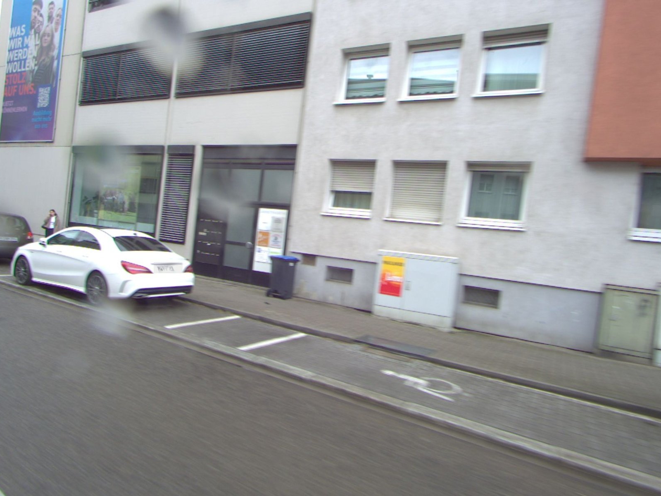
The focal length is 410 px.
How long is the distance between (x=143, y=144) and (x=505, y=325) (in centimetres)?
1239

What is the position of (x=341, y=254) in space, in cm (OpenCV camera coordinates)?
(26, 16, 1038)

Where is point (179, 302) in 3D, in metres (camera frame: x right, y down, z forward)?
(-3.29, 1.14, 8.70)

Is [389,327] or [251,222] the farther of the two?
[251,222]

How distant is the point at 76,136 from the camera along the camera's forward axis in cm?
1542

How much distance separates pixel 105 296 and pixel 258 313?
2809 millimetres

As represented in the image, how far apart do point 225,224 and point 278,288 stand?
10.5ft

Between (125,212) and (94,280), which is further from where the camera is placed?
(125,212)

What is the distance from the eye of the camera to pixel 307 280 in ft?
35.3

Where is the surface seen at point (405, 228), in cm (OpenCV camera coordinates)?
(177, -43, 972)

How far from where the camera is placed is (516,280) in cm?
870

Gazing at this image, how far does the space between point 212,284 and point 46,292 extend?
432 centimetres

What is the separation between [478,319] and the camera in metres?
8.98

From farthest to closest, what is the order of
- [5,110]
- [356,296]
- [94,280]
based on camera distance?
1. [5,110]
2. [356,296]
3. [94,280]

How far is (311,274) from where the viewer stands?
1074 centimetres

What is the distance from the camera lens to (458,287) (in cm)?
916

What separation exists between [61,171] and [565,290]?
17.4 metres

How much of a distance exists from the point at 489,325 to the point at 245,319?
17.0ft

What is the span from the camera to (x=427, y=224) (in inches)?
374

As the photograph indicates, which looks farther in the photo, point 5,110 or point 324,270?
point 5,110

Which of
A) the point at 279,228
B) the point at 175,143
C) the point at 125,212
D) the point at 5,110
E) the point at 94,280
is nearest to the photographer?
the point at 94,280

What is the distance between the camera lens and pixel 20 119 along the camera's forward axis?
17051 millimetres

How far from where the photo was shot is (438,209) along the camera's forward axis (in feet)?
31.7
